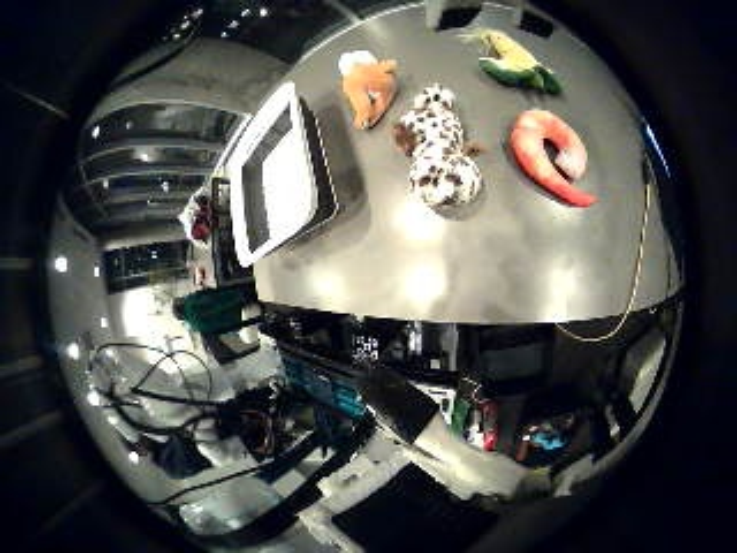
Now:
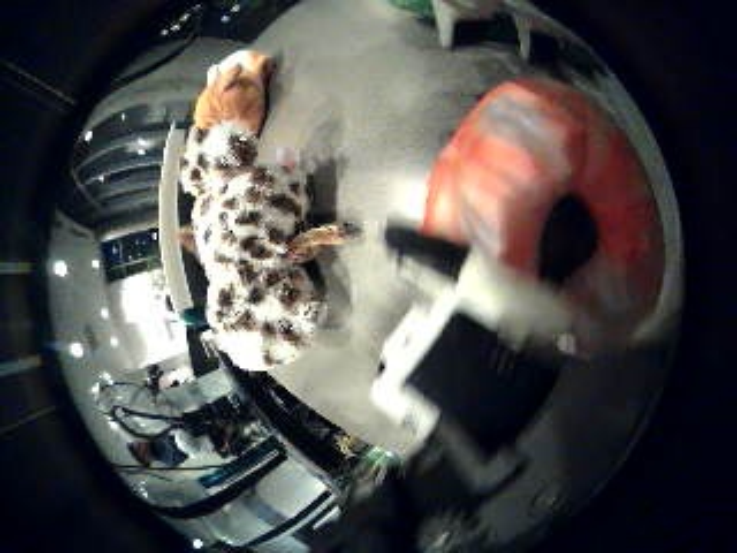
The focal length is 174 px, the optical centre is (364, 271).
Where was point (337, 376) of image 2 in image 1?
[472, 244]
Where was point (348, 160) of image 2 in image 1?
[472, 125]
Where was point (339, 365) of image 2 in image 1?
[476, 230]
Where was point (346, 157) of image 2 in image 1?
[470, 124]
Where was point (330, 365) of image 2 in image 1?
[467, 235]
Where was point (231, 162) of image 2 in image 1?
[449, 104]
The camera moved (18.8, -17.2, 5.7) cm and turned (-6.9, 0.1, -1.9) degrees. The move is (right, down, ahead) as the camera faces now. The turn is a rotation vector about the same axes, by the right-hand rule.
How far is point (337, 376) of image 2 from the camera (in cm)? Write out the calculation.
In image 1: (472, 244)
Lens distortion: too large to triangulate
Depth ≈ 16.4 cm
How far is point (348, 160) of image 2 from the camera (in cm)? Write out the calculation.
In image 1: (472, 125)
Lens distortion: too large to triangulate
Depth ≈ 10.4 cm
